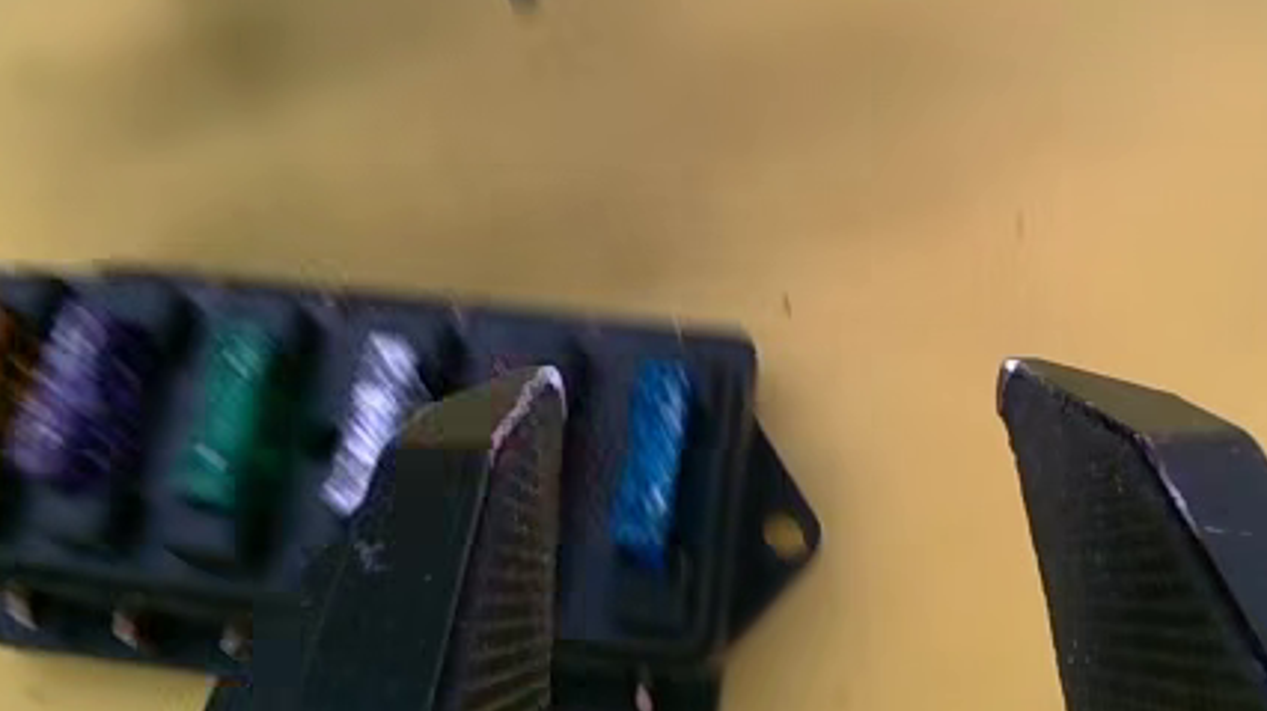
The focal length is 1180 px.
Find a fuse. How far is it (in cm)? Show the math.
Location: (664, 394)
Edge pixels: (635, 558), (667, 361)
Apparent size = √((667 − 635)² + (558 − 361)²) = 200 px
Actual size ≈ 2.2 cm
Distance = focal length × actual size ÷ apparent size = 1180 × 2.2 ÷ 200 = 13.0 cm
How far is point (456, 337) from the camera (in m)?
0.137
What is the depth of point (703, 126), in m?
0.177
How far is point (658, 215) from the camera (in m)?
0.171
